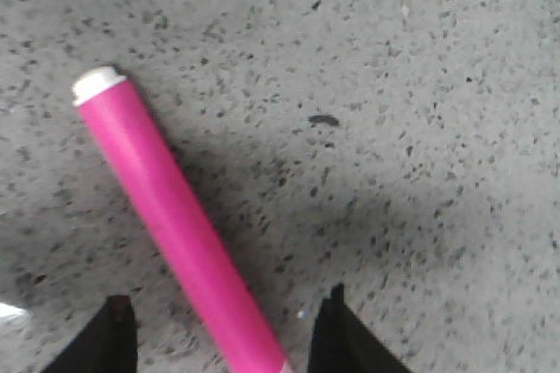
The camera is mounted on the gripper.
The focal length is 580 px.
measured fingertip distance to the pen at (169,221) = 4.8 cm
